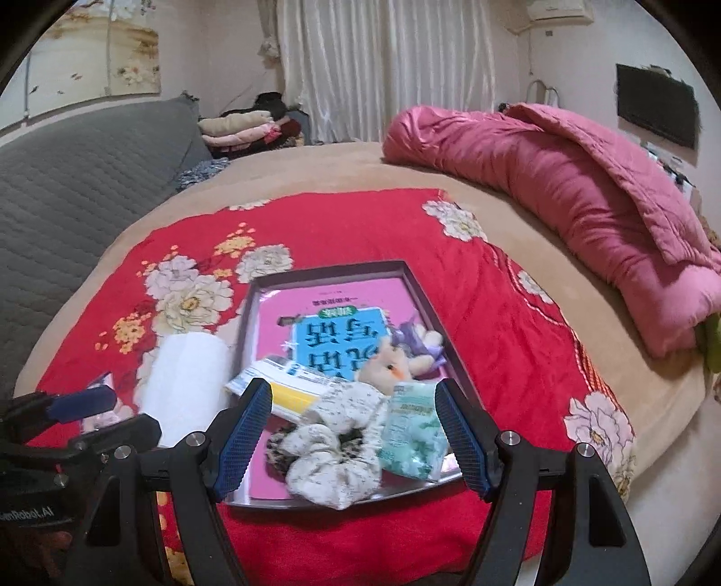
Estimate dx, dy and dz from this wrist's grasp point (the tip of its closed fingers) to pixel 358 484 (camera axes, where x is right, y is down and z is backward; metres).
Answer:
(0.001, 0.083, -0.033)

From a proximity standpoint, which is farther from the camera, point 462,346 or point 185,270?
point 185,270

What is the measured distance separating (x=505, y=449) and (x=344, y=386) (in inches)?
6.58

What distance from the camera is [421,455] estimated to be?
17.3 centimetres

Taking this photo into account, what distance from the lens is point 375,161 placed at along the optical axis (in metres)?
1.089

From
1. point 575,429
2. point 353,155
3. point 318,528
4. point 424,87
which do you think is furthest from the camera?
point 424,87

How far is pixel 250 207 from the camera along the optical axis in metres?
0.667

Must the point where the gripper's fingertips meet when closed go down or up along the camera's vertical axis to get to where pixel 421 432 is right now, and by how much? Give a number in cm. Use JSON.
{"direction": "down", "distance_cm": 5.2}

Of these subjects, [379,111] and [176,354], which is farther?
[379,111]

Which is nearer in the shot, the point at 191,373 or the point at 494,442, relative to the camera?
the point at 494,442

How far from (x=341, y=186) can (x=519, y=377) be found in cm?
73.8

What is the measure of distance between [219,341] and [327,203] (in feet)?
1.619

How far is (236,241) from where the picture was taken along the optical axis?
551 millimetres

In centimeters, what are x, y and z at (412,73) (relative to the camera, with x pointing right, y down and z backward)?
(56.0, -233.2, -197.4)

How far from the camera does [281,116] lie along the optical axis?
6.364ft

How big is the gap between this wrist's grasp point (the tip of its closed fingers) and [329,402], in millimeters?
89

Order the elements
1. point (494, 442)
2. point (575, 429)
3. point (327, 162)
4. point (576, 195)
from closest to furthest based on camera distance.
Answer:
point (494, 442)
point (575, 429)
point (576, 195)
point (327, 162)

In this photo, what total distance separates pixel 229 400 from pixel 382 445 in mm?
146

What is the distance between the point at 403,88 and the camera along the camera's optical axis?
6.850 ft

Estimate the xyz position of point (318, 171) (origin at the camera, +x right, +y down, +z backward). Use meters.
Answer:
(-0.148, -0.541, -0.992)

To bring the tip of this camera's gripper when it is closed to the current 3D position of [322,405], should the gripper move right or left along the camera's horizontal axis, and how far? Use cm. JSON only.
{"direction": "left", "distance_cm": 2.7}

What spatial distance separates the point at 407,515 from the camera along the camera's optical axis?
17.5cm

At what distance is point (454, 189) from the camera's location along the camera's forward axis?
770mm

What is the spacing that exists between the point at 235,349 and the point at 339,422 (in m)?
0.147

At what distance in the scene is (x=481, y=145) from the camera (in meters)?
0.730

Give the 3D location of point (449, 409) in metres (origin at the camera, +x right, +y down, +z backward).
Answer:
(0.035, 0.038, -0.096)

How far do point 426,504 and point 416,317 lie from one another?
0.227m
